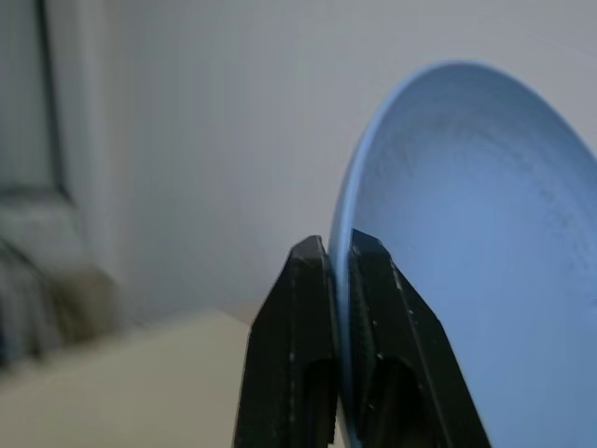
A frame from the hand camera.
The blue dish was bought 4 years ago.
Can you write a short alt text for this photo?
Black gripper fingers hold a light blue dish upright by its edge in front of a blurry pale wall.
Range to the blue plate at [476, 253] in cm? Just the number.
14.7
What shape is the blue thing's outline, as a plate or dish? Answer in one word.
Round
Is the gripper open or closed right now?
It is closed, with its black fingers pinching the rim of the blue dish.
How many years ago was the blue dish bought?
4 years ago
